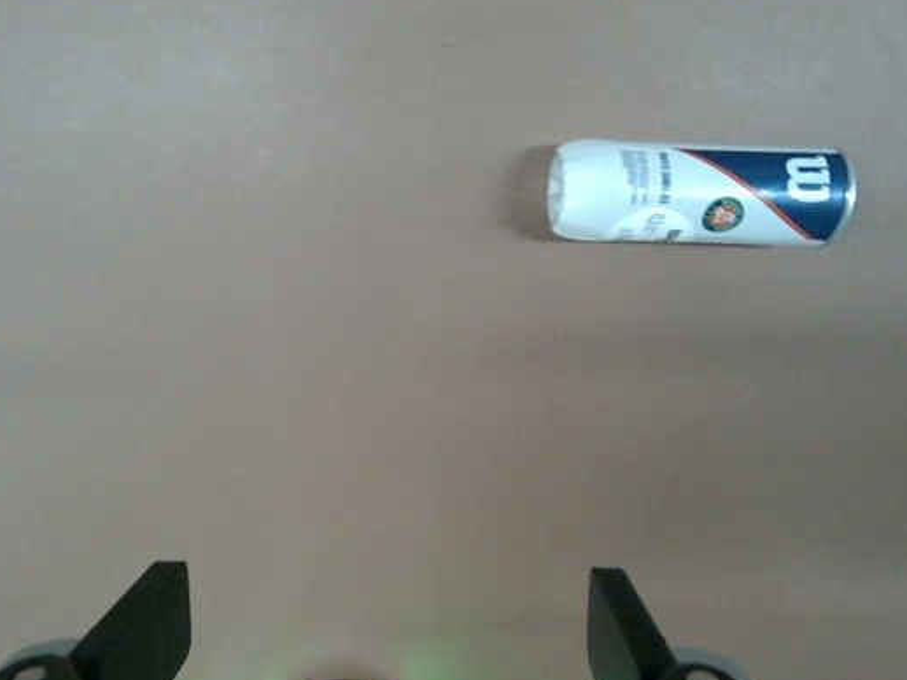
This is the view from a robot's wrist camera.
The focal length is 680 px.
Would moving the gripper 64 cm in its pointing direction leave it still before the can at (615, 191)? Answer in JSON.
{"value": false}

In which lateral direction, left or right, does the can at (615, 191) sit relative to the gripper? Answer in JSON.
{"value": "right"}

